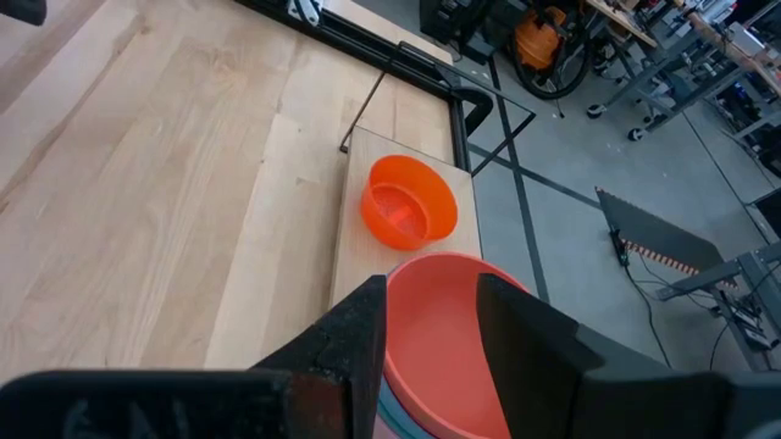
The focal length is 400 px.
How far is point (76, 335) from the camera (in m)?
0.312
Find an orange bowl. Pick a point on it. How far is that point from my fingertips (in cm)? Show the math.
Where the fingertips would meet: at (430, 289), depth ≈ 10.9 cm
Orange bowl: at (408, 201), depth ≈ 50.0 cm
Forward = object depth - fingertip depth = 50.0 - 10.9 = 39.1 cm
Right of the fingertips ≈ 1.0 cm
Down from the fingertips ≈ -4.5 cm
Total distance = sqrt(forward^2 + right^2 + down^2) = sqrt(39.1^2 + 1.0^2 + (-4.5)^2) = 39.4 cm
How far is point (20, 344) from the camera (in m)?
0.293
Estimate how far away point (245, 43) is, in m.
0.584
